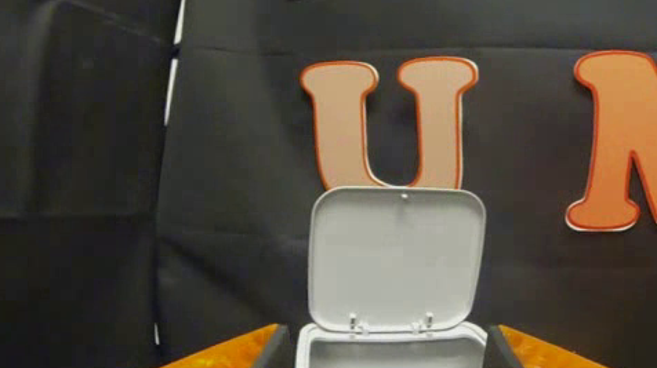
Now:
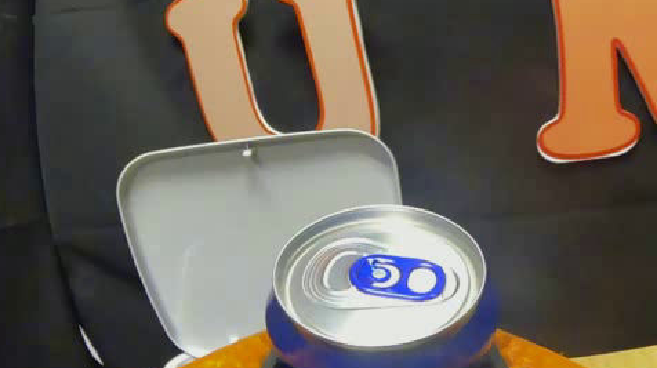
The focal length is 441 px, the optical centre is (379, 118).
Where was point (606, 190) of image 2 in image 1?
[609, 254]
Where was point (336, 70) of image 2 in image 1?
[437, 147]
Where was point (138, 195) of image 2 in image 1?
[325, 214]
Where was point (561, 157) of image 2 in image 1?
[580, 227]
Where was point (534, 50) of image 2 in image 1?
[576, 150]
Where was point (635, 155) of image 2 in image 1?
[633, 231]
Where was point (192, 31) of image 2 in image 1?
[324, 93]
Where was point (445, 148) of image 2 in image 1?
[500, 210]
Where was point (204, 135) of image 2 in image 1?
[316, 174]
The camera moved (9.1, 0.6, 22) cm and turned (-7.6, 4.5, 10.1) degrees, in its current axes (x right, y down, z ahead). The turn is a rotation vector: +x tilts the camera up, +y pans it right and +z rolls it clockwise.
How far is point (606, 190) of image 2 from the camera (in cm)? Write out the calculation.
In image 1: (609, 254)
Lens distortion: too large to triangulate
Estimated depth: about 49.9 cm
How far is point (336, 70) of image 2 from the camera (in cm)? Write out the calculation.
In image 1: (437, 147)
Lens distortion: small
Without the rotation = (437, 147) rotated by (7.6, -4.5, -10.1) degrees = (401, 81)
Parallax in x = 401 - 336 = 65 px
Pixels from centre = 401 - 379 = 22 px
Depth = (focal length * move right - pixels from centre * move ahead) / parallax = (441 * 9.1 - 22 * 22) / 65 = (4013.1 - 484) / 65 = 3529.1 / 65 = 54.3 cm
